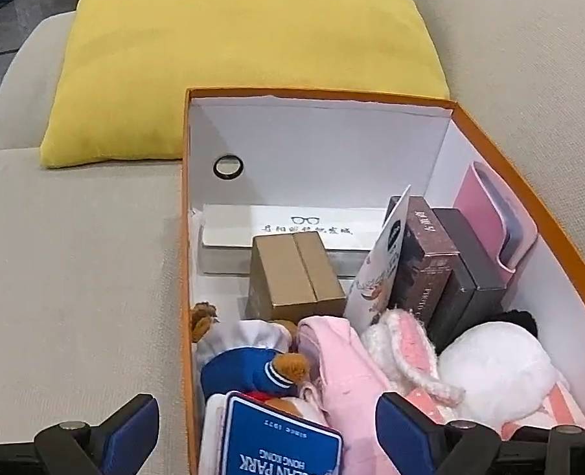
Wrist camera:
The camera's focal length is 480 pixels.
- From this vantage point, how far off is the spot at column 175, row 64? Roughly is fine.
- 461 mm
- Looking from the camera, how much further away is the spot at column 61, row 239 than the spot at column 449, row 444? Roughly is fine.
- 316 mm
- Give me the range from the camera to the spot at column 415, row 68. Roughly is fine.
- 491 mm
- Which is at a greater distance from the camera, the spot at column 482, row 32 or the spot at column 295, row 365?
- The spot at column 482, row 32
